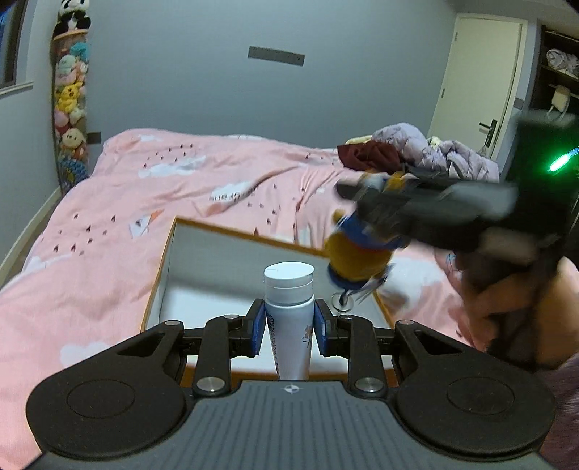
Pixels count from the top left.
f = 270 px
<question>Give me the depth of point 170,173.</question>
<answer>73.3 cm</answer>
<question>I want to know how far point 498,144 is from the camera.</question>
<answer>167.0 cm</answer>
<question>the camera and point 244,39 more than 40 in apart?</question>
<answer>yep</answer>
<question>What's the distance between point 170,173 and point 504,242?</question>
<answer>80.9 cm</answer>
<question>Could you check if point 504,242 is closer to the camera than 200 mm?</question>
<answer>yep</answer>
